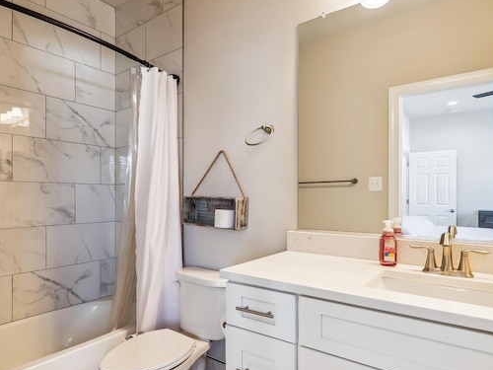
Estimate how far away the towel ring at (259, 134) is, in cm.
164.2
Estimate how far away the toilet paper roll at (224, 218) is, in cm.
168.4
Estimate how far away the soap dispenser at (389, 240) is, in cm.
121.2
